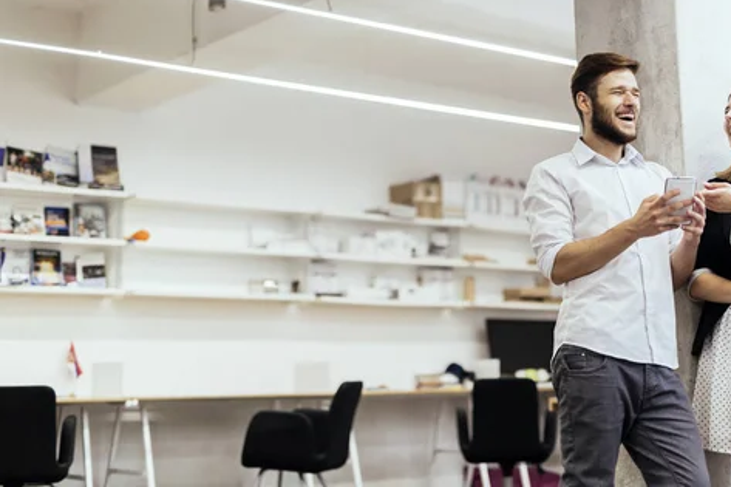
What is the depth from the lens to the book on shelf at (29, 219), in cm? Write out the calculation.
Edge pixels: (10, 220), (44, 221)
True size across the view ≈ 21.4 cm
Size in the image = √((44 − 10)² + (221 − 220)²) = 34 px
Focal length ≈ 1110 px
Distance from the camera = focal length × true size ÷ size in the image = 1110 × 21.4 ÷ 34 = 698.6 cm
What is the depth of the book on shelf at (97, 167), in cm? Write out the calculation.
Edge pixels: (99, 144), (99, 189)
True size across the view ≈ 29.0 cm
Size in the image = 189 − 144 = 45 px
Distance from the camera = focal length × true size ÷ size in the image = 1110 × 29.0 ÷ 45 = 715.3 cm
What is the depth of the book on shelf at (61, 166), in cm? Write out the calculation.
Edge pixels: (61, 147), (61, 185)
True size across the view ≈ 24.3 cm
Size in the image = 185 − 147 = 38 px
Distance from the camera = focal length × true size ÷ size in the image = 1110 × 24.3 ÷ 38 = 709.8 cm
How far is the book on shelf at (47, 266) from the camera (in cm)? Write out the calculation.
Edge pixels: (47, 248), (47, 285)
True size across the view ≈ 23.3 cm
Size in the image = 285 − 248 = 37 px
Distance from the camera = focal length × true size ÷ size in the image = 1110 × 23.3 ÷ 37 = 699.0 cm
